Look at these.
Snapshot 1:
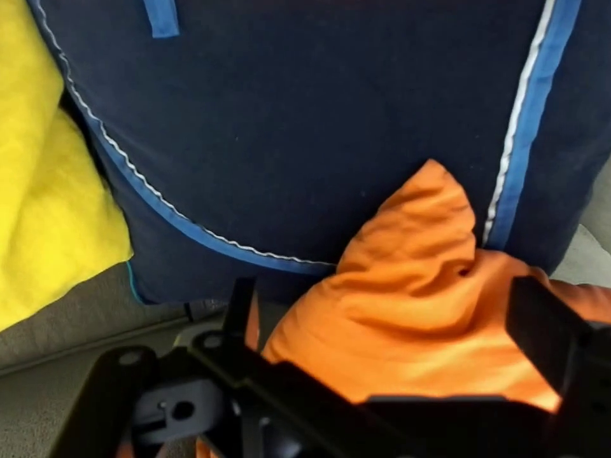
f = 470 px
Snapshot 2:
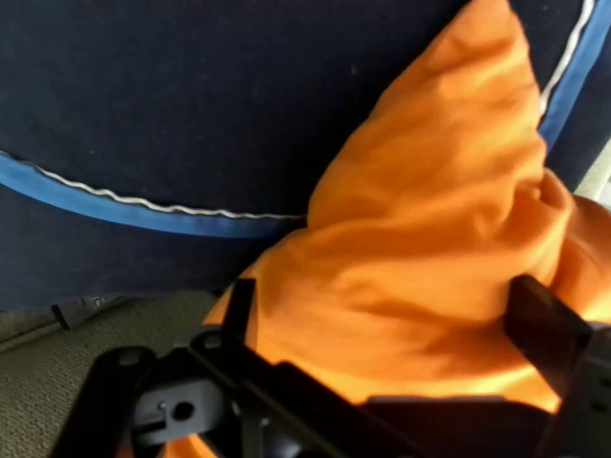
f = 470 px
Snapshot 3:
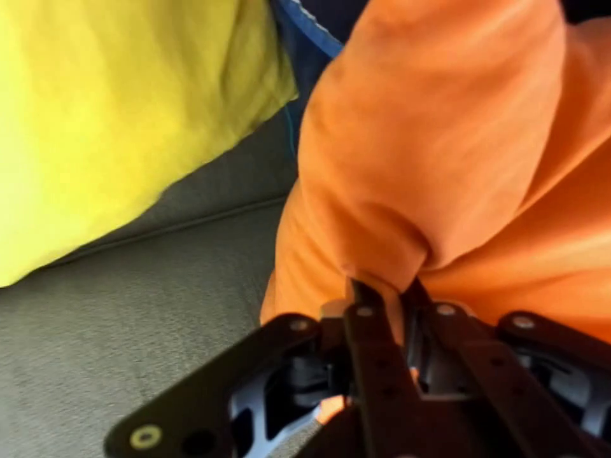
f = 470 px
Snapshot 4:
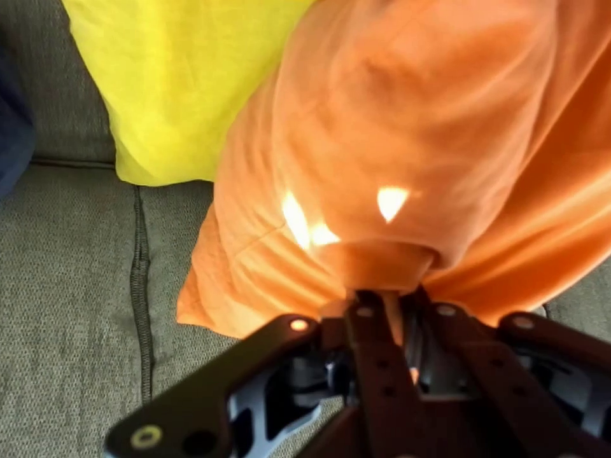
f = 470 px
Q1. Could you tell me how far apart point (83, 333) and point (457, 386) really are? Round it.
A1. Approximately 42 centimetres.

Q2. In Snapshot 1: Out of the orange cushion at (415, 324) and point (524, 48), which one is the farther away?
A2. The orange cushion at (415, 324).

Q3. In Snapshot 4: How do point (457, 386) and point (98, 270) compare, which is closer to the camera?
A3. Point (457, 386).

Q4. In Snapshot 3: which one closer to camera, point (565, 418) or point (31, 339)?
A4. Point (565, 418).

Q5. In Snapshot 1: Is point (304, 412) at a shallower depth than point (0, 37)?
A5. Yep.

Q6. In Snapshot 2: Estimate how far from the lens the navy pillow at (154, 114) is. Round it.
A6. Approximately 16 centimetres.

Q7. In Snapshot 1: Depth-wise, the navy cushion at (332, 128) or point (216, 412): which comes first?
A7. Point (216, 412).

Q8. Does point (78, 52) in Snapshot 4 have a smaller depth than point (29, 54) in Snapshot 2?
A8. Nope.

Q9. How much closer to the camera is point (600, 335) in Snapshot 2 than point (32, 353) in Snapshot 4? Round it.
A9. 29 centimetres.

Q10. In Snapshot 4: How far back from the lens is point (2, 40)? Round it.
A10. Approximately 40 centimetres.

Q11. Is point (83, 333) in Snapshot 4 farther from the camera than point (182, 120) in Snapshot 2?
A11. Yep.

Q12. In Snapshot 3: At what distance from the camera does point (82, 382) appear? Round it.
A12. Approximately 42 centimetres.

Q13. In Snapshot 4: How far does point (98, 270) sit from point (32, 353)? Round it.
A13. Approximately 10 centimetres.

